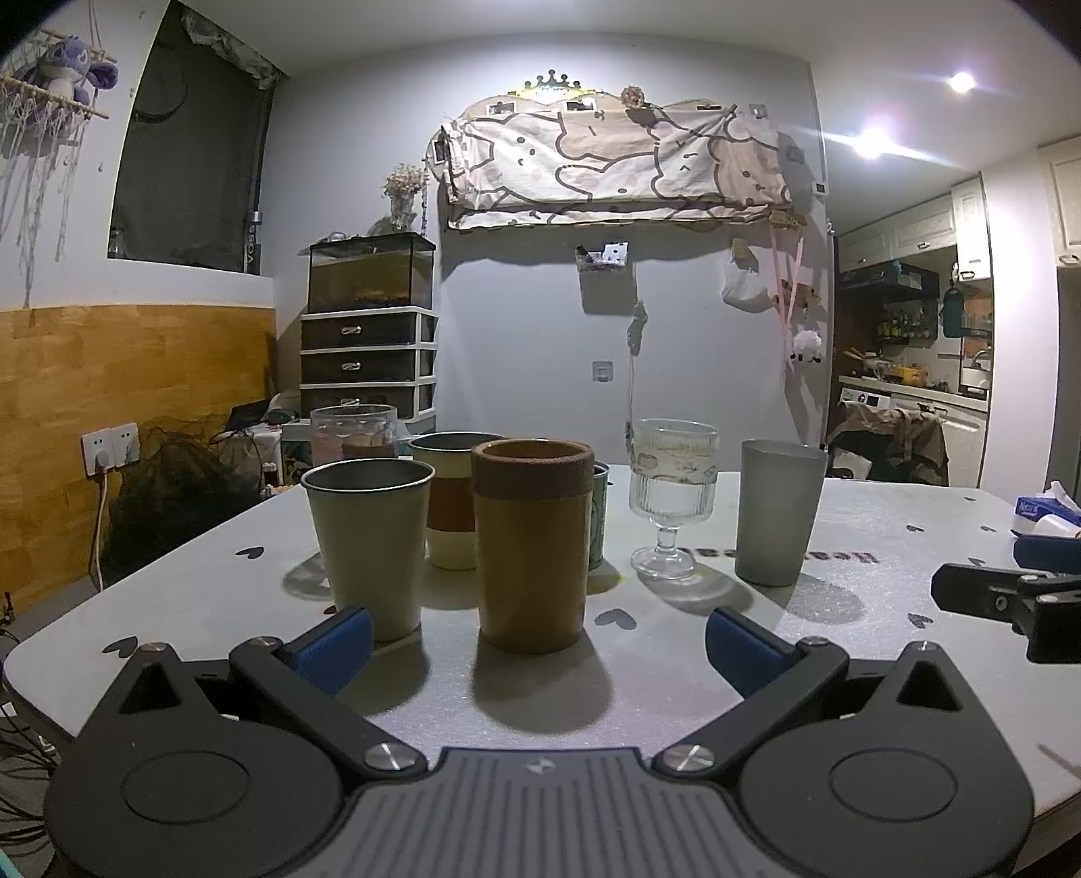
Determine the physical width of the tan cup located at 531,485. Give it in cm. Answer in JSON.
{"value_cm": 6.5}
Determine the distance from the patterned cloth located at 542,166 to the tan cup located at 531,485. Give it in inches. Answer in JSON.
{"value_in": 49.1}
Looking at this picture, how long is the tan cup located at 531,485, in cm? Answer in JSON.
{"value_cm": 13.2}
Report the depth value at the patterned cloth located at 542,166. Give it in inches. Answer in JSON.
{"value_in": 45.4}
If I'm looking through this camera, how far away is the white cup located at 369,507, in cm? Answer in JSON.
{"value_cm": 26.5}
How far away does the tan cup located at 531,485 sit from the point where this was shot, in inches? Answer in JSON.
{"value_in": 10.4}
